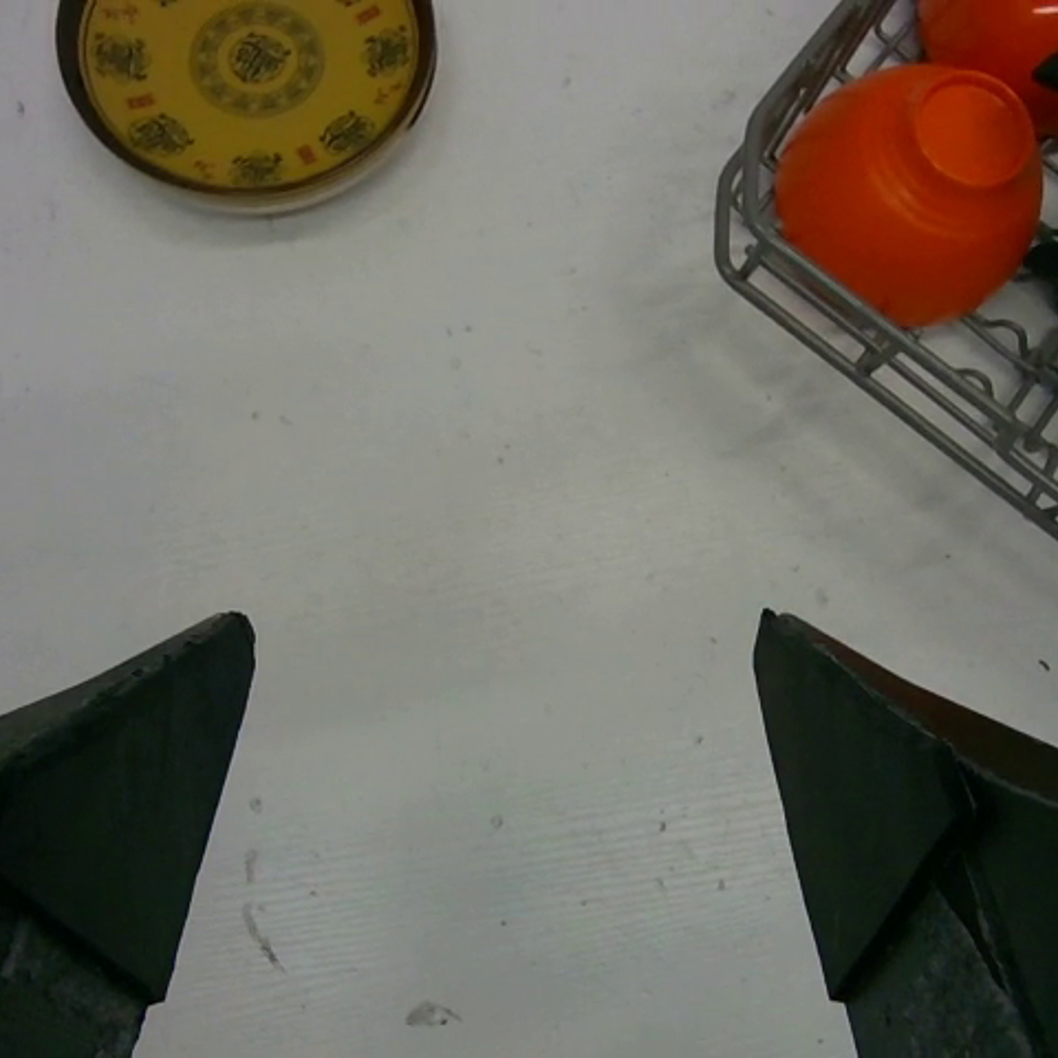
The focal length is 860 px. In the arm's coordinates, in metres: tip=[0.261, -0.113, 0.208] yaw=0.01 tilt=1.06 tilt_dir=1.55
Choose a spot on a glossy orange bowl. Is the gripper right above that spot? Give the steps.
Glossy orange bowl: pixel (909, 188)
Where the gripper would land: (484, 704)
Offset right in the picture ~ 0.156 m
Offset up in the picture ~ 0.188 m
Picture right, in the arm's axes = (cos(yaw), sin(yaw)) = (cos(0.01), sin(0.01)) = (1.000, 0.010)
Picture up, in the arm's axes = (-sin(yaw), cos(yaw)) = (-0.010, 1.000)
Move = offset right * picture right + offset up * picture up = 0.156 * (1.000, 0.010) + 0.188 * (-0.010, 1.000) = (0.154, 0.190) m
Goal = tip + move = (0.261, -0.113) + (0.154, 0.190) = (0.415, 0.077) m
Length of the move = sqrt(0.154**2 + 0.190**2) = 0.245 m
Lined up (within 0.02 m)? 0.245 >= 0.02, so no
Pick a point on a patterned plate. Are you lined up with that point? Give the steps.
Patterned plate: pixel (256, 104)
Where the gripper would land: (484, 704)
Offset right in the picture ~ -0.099 m
Offset up in the picture ~ 0.243 m
Picture right, in the arm's axes = (cos(yaw), sin(yaw)) = (cos(0.01), sin(0.01)) = (1.000, 0.010)
Picture up, in the arm's axes = (-sin(yaw), cos(yaw)) = (-0.010, 1.000)
Move = offset right * picture right + offset up * picture up = -0.099 * (1.000, 0.010) + 0.243 * (-0.010, 1.000) = (-0.101, 0.242) m
Goal = tip + move = (0.261, -0.113) + (-0.101, 0.242) = (0.160, 0.129) m
Length of the move = sqrt((-0.101)**2 + 0.242**2) = 0.262 m
Lined up (within 0.02 m)? 0.262 >= 0.02, so no
